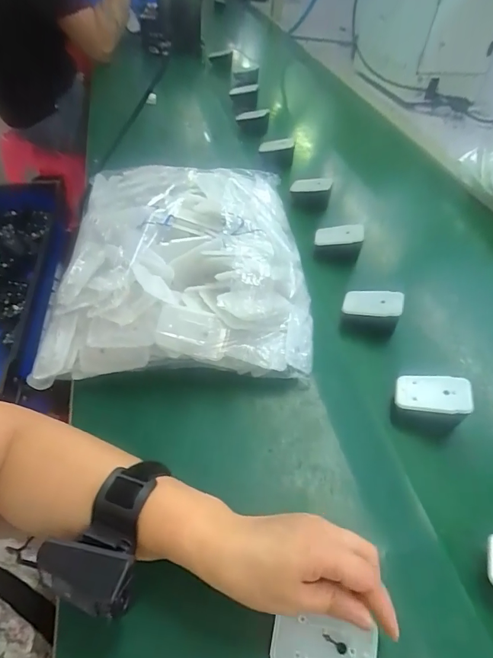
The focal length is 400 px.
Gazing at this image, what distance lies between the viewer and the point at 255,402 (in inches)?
15.84

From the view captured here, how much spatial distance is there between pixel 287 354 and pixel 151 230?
0.623 ft

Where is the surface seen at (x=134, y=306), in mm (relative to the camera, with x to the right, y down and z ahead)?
(-109, -22, 389)

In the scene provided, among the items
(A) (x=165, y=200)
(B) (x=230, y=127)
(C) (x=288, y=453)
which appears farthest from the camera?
(B) (x=230, y=127)

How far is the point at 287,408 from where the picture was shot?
1.324ft

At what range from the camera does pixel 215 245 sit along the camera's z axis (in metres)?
0.43

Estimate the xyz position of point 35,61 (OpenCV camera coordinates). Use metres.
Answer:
(-0.475, -0.602, 0.903)

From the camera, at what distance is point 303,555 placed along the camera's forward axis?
255 mm

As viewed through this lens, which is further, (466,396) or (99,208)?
(99,208)

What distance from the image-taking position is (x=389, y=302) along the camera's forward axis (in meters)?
0.47

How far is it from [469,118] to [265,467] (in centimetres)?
89.9

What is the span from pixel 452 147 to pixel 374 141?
218 mm

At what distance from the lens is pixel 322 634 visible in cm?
27.5

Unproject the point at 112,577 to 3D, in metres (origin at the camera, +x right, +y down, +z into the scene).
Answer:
(-0.083, 0.154, 0.248)

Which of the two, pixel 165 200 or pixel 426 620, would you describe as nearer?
pixel 426 620

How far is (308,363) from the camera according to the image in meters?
0.42

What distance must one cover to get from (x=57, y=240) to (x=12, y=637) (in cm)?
70.5

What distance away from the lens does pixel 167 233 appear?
422 millimetres

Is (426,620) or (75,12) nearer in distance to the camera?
(426,620)

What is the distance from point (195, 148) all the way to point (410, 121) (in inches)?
20.40

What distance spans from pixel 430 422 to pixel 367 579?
0.20 metres

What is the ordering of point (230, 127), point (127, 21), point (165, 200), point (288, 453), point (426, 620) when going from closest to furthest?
point (426, 620) → point (288, 453) → point (165, 200) → point (230, 127) → point (127, 21)

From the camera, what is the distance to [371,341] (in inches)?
19.06
